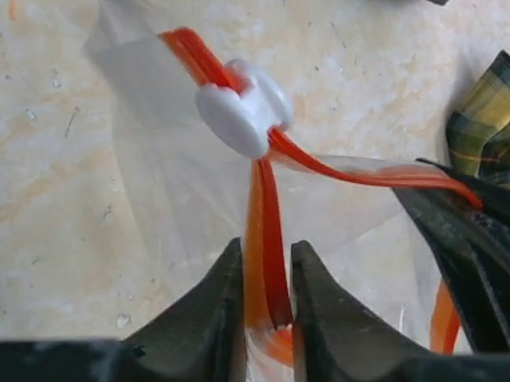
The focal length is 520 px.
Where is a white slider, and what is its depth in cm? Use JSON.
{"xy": [242, 118], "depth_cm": 13.8}
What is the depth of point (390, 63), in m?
0.46
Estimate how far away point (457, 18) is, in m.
0.52
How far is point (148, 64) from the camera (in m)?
0.33
